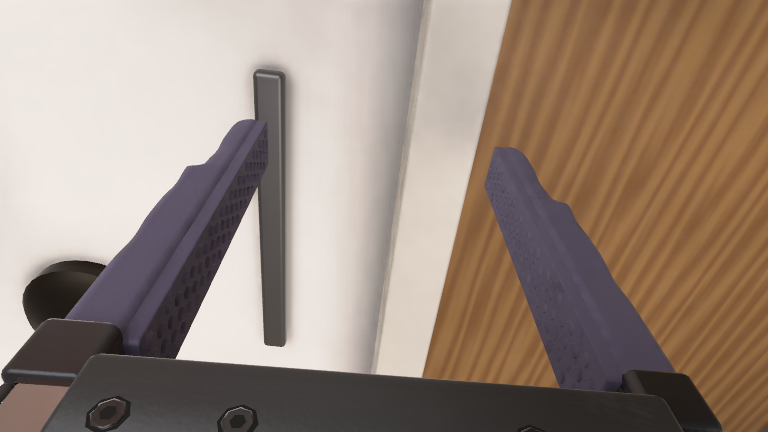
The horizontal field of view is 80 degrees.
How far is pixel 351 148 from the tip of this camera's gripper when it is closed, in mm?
88

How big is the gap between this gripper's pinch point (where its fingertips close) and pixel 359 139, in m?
0.09

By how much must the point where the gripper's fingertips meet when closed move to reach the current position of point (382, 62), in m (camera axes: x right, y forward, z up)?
(0.001, 0.059, 0.054)

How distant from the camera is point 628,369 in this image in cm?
8.2

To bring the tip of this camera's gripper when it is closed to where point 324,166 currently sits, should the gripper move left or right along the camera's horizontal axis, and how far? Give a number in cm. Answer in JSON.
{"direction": "left", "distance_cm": 3.2}

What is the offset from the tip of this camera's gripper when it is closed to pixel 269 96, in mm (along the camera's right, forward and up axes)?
(-56, 62, 38)

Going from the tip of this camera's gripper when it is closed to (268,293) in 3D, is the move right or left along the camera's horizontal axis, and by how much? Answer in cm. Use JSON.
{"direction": "left", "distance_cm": 7.5}

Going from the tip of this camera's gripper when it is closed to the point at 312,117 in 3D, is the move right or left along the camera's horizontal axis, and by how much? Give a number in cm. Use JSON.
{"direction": "left", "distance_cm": 3.7}

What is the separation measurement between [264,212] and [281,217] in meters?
0.01

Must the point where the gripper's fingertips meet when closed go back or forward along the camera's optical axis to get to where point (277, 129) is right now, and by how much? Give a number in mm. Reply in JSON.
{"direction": "forward", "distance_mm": 72}

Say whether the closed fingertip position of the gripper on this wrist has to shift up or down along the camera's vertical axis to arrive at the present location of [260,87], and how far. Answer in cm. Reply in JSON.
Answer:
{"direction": "up", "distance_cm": 4.2}

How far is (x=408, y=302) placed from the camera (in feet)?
0.83

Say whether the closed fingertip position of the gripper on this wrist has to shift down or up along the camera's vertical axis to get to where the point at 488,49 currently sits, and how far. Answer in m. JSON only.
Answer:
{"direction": "up", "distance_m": 0.043}

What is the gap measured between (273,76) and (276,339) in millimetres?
189

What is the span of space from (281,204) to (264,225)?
1.9 centimetres

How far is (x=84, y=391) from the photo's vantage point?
2.21 inches

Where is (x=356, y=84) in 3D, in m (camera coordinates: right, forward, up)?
(-0.014, 0.232, 0.067)

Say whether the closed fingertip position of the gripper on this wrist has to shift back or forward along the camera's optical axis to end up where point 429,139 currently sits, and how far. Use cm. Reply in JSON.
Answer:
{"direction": "forward", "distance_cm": 3.3}

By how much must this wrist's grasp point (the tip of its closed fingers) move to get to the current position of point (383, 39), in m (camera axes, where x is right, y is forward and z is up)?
(0.001, 0.053, 0.063)

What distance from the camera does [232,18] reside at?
8.53 inches
